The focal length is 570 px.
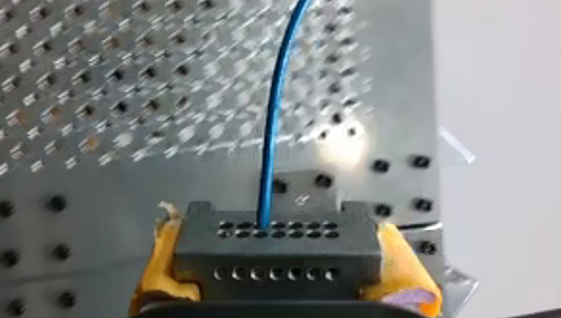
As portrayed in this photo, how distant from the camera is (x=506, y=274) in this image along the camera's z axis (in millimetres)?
460

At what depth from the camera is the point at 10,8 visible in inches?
13.45

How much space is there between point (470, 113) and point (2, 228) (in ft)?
1.090

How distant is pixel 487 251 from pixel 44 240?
0.323m

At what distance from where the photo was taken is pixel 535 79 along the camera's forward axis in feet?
1.457

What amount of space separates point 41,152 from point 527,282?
1.232 ft

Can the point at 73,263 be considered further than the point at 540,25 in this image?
No

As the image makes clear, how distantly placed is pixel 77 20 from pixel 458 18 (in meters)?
0.265

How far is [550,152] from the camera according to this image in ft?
1.491

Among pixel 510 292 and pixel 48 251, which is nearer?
pixel 48 251

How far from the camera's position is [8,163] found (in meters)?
0.348

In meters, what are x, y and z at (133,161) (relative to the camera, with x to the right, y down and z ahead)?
(-0.093, 0.002, 0.362)

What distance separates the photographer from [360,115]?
0.390 meters

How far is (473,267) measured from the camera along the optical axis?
1.489ft

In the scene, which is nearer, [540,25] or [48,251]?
[48,251]

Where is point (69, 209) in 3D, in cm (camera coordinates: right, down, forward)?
(-13.1, 3.2, 35.6)

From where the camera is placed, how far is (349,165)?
39.0cm

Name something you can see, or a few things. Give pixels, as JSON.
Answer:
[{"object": "grey connector", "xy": [276, 236]}]
